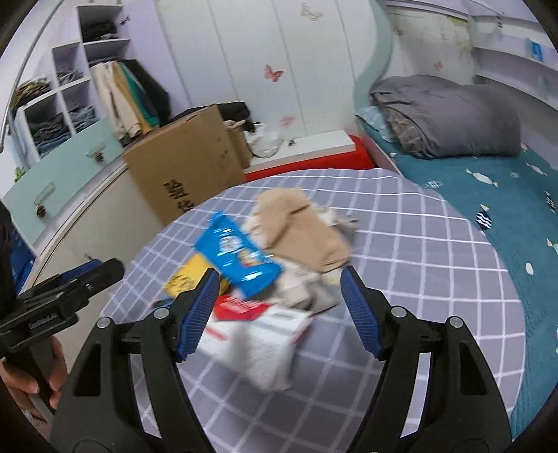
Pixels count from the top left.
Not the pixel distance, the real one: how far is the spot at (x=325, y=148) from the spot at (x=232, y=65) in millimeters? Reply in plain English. I'd say 833 millimetres.
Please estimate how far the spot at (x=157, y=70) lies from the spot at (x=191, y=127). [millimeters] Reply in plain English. My estimate is 867 millimetres.
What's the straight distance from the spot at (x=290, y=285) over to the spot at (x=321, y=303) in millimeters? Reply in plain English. Best guess: 31 millimetres.
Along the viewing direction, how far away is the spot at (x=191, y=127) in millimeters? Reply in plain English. Its depth is about 738 millimetres.
